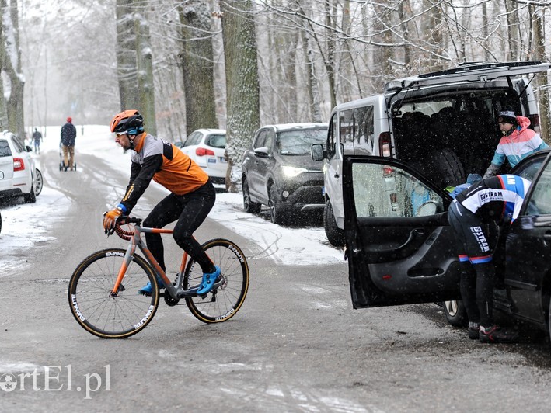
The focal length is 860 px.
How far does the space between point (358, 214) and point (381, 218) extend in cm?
19

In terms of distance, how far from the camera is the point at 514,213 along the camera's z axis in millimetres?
6601

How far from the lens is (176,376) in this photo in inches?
229

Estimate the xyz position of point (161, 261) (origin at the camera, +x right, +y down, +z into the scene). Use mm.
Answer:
(-995, 477, 7479)

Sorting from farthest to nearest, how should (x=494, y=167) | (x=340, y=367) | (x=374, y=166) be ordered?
(x=494, y=167) > (x=374, y=166) > (x=340, y=367)

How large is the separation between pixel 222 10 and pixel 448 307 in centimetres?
1592

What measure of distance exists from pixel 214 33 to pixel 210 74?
208 centimetres

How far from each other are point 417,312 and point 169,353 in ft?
8.71

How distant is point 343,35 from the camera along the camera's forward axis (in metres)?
18.0

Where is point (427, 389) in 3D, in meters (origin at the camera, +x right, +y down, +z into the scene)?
(0.94, 1.14, 5.36)

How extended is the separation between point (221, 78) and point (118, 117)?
48834 mm

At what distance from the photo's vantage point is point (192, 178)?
748cm

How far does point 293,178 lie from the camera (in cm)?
1542

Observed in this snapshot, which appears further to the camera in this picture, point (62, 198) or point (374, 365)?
point (62, 198)

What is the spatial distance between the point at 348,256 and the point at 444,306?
1283mm

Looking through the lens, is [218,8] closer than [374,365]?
No

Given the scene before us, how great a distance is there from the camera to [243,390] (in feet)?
17.8

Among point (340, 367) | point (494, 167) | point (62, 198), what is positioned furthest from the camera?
point (62, 198)

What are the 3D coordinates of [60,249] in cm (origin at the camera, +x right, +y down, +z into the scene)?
(-336, 67, 1341)

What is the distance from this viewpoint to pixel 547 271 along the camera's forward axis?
5.93 meters

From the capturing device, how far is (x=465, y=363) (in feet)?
19.6

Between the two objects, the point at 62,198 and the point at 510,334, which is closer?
the point at 510,334

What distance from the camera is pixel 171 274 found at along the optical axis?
7912 millimetres
